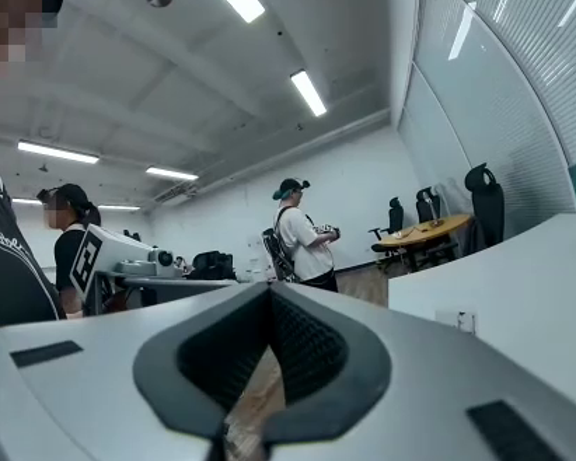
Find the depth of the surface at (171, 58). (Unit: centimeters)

Roughly 198 cm

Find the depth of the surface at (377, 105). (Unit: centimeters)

Roughly 367 cm

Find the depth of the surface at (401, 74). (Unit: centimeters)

Roughly 205 cm

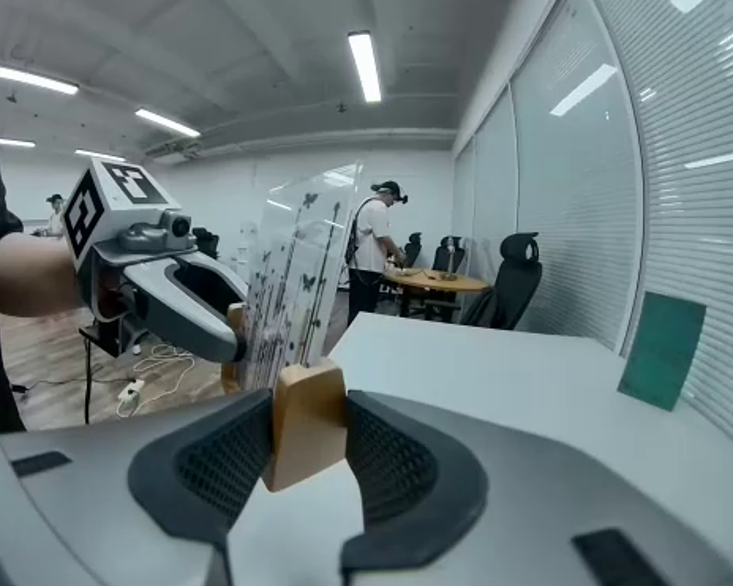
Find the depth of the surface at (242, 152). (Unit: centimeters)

Roughly 410 cm

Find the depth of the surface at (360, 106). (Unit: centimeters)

Roughly 342 cm

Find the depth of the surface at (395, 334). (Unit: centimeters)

Roughly 83 cm

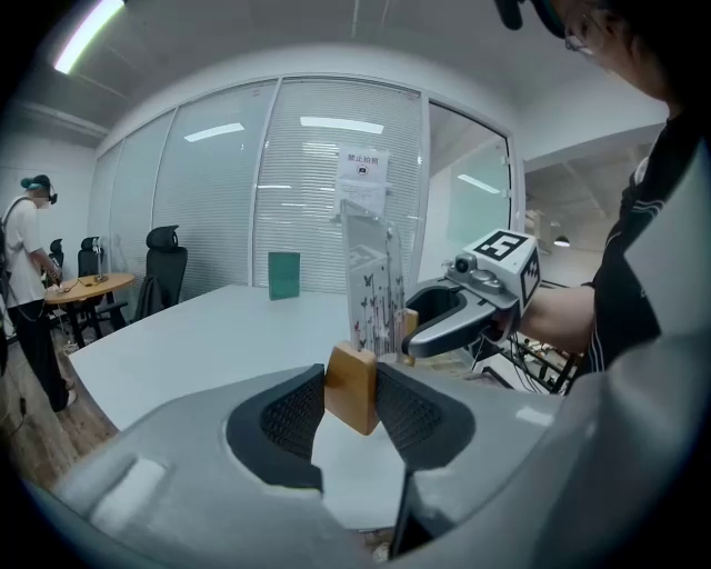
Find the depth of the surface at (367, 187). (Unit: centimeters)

Roughly 100 cm

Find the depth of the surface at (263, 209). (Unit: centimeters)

Roughly 99 cm

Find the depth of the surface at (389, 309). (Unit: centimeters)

Roughly 13 cm

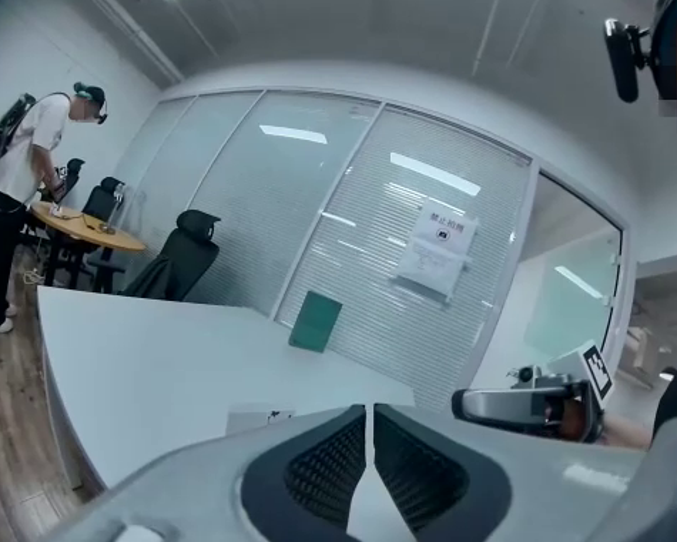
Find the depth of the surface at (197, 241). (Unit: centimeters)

Roughly 122 cm

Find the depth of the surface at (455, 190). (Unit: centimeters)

Roughly 115 cm

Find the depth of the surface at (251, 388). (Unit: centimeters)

Roughly 49 cm

